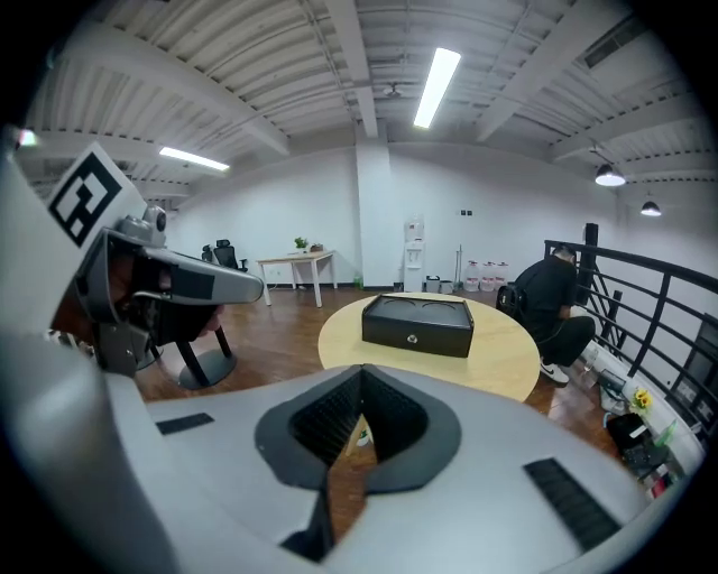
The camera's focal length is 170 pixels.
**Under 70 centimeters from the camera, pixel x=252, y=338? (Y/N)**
N

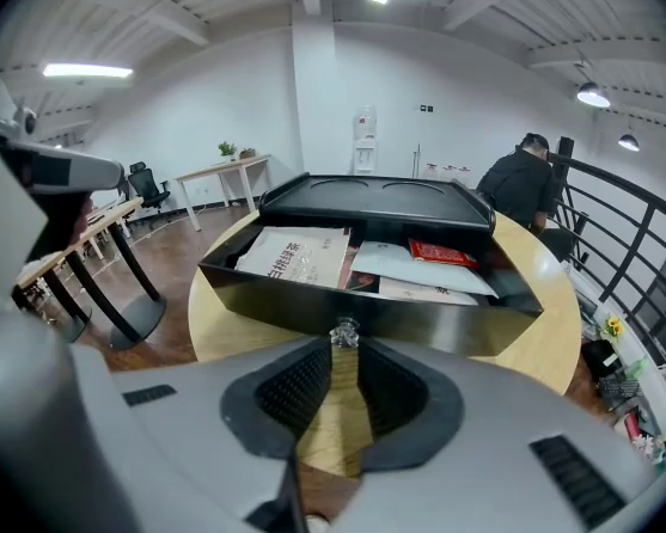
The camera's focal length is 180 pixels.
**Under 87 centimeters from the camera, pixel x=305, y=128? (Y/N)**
N

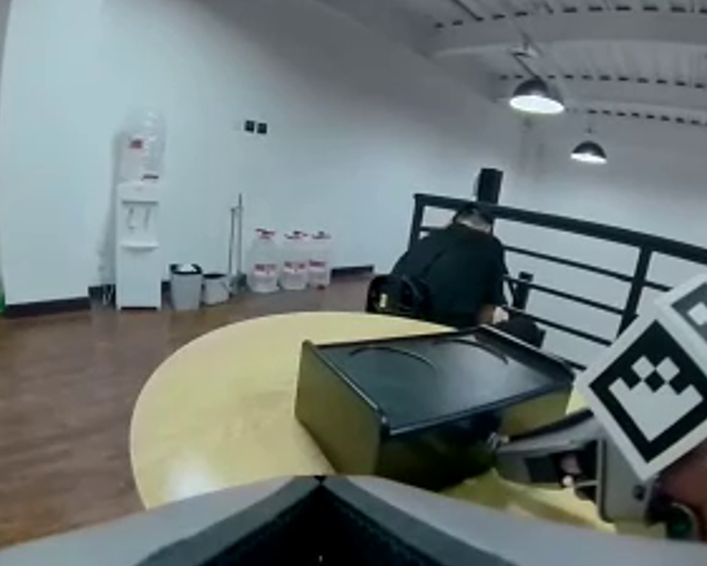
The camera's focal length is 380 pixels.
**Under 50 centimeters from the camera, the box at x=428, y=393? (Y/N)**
Y

